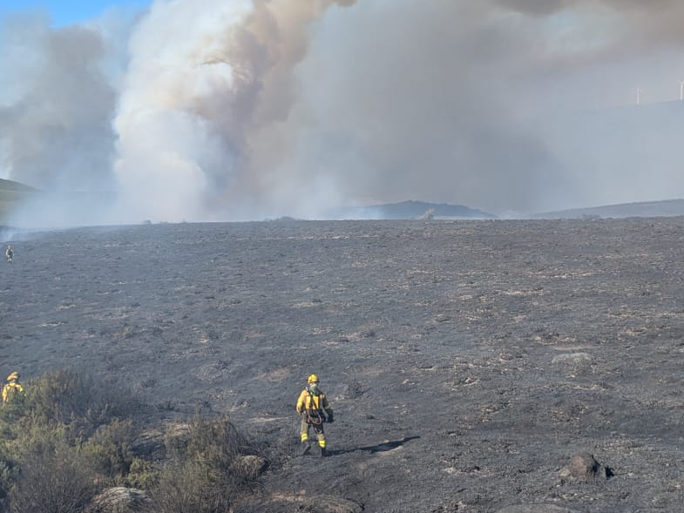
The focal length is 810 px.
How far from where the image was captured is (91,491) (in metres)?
13.4

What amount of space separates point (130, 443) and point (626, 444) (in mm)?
8924

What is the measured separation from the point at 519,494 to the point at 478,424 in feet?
11.1

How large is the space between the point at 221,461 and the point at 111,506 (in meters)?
1.84

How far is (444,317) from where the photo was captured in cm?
2563

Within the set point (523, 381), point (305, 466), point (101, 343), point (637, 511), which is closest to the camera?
point (637, 511)

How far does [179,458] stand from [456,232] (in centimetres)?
3686

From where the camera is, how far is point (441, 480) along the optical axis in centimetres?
1314

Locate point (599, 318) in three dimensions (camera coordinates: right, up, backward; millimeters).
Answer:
(7559, -1761, -24539)

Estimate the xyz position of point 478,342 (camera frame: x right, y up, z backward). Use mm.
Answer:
(3625, -2250, -22202)

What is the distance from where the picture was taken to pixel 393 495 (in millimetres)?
12735

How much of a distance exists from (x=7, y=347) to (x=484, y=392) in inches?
565

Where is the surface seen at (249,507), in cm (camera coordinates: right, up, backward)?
(-140, -374, -1265)

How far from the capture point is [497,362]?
2013 centimetres

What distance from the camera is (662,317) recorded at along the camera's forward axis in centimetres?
2434

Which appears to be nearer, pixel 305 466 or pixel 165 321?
pixel 305 466

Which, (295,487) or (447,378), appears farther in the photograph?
(447,378)

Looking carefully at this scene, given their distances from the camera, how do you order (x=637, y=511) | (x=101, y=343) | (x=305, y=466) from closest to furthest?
(x=637, y=511)
(x=305, y=466)
(x=101, y=343)

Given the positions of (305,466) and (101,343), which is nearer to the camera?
(305,466)

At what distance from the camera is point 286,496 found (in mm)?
12971

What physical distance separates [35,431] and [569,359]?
40.0 feet

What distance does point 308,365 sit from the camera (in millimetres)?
20991

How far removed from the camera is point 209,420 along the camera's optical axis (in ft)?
51.8
